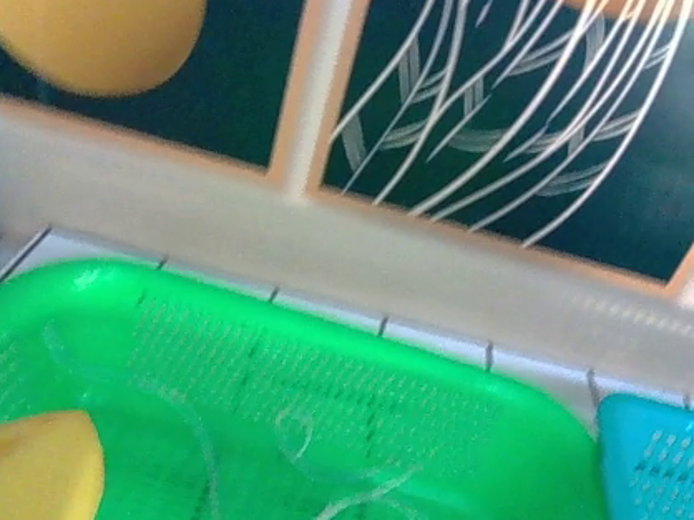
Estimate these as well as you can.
The point at column 153, row 103 vs the point at column 547, row 457: is the first one nearer the camera? Reply YES or NO.
NO
The point at column 331, row 381 vs the point at column 643, row 260: is the first one nearer the camera? Reply YES or NO.
YES
The point at column 490, row 404 vs the point at column 474, row 178: is the first one nearer the camera? Reply YES or NO.
YES
In this picture, how far from the camera is the point at column 635, row 163?
approximately 48.2 centimetres
How far off is the point at column 635, row 163 from the point at column 490, row 404?
approximately 21.8 centimetres
